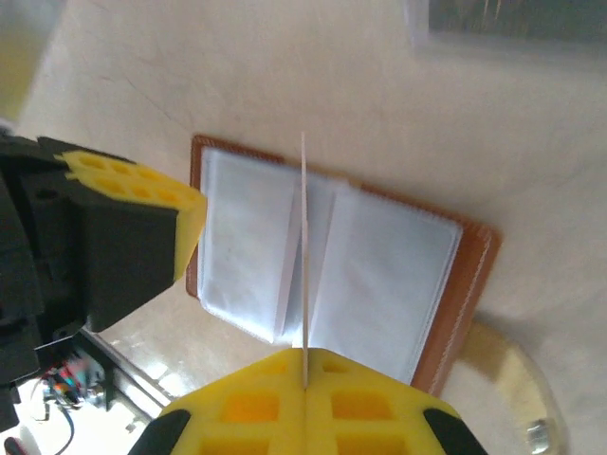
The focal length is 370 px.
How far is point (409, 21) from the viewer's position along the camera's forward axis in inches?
5.32

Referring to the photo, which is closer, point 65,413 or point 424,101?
point 424,101

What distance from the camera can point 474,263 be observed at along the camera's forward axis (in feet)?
0.46

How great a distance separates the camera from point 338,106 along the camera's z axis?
0.16 meters

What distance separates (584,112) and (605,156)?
0.051 ft

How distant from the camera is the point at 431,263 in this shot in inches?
5.82

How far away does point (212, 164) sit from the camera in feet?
0.66

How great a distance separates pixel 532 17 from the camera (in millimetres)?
116

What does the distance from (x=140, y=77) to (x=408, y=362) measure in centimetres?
21.2

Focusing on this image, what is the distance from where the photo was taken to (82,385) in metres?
0.38

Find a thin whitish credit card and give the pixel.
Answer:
(303,246)

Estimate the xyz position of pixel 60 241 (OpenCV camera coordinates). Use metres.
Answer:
(-0.078, 0.004, 0.121)

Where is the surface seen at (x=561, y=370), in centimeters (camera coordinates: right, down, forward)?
(10.0, 5.4, 14.1)

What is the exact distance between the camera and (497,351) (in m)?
0.15

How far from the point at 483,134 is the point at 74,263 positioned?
151 mm

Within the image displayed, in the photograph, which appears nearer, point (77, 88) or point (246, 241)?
point (246, 241)

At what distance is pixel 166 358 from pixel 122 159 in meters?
0.18

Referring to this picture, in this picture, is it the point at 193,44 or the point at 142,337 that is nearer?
the point at 193,44
